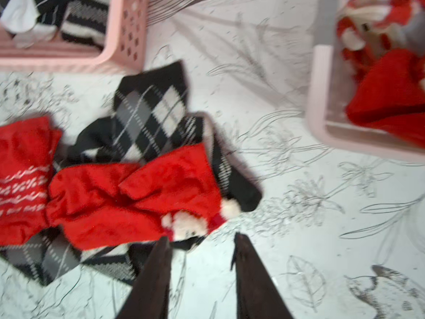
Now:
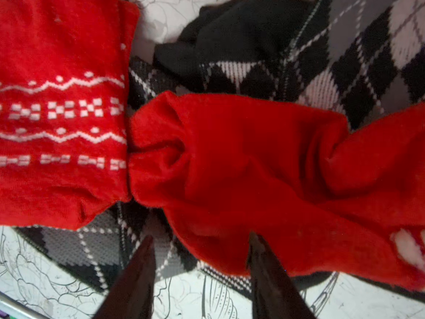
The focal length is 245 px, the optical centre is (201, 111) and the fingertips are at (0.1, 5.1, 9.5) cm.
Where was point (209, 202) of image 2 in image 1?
[77, 216]
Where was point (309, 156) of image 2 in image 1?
[121, 185]
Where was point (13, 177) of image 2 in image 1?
out of view
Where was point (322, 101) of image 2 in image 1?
[133, 159]
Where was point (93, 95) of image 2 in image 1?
[32, 177]
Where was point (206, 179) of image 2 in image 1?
[75, 204]
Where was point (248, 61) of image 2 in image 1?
[95, 148]
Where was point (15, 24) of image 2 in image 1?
[1, 151]
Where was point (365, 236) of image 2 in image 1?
[144, 218]
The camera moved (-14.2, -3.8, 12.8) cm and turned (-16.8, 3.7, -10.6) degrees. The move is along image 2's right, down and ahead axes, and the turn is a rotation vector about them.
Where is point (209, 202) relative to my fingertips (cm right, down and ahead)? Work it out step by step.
Same point in image 1: (77, 216)
Lens distortion: small
Corrected for the turn = (77, 216) rotated by (16.8, -3.7, 10.6) degrees = (55, 116)
Shift in x = 55 − 209 = -154 px
Pixels from centre = 55 − 201 = -146 px
Depth = (focal length × move right − pixels from centre × move ahead) ÷ shift = (245 × (-14.2) − (-146) × 12.8) ÷ (-154) = (-3479 − (-1868.8)) ÷ (-154) = -1610.2 ÷ (-154) = 10.5 cm
Right of the camera ≈ 0.3 cm
Down from the camera ≈ 3.6 cm
From the fingertips = (right, down, depth) − fingertips = (0.3, 3.6, 10.5) − (0.1, 5.1, 9.5) = (0.2, -1.5, 1.0) cm
Between the fingers? no
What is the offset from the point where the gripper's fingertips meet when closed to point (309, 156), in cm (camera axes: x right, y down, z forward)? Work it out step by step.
Same point in image 1: (121, 185)
Lens distortion: small
Corrected for the turn = (121, 185) rotated by (16.8, -3.7, 10.6) degrees = (101, 95)
Shift in x = 101 − 309 = -208 px
Pixels from centre = 101 − 201 = -100 px
Depth = (focal length × move right − pixels from centre × move ahead) ÷ shift = (245 × (-14.2) − (-100) × 12.8) ÷ (-208) = (-3479 − (-1280)) ÷ (-208) = -2199 ÷ (-208) = 10.6 cm
Right of the camera = (x − centre x) × depth ÷ focal length = (309 − 201) × 10.6 ÷ 245 = 4.7 cm
Down from the camera = (y − centre y) × depth ÷ focal length = (156 − 111) × 10.6 ÷ 245 = 1.9 cm
From the fingertips = (right, down, depth) − fingertips = (4.7, 1.9, 10.6) − (0.1, 5.1, 9.5) = (4.6, -3.2, 1.1) cm
Between the fingers? no
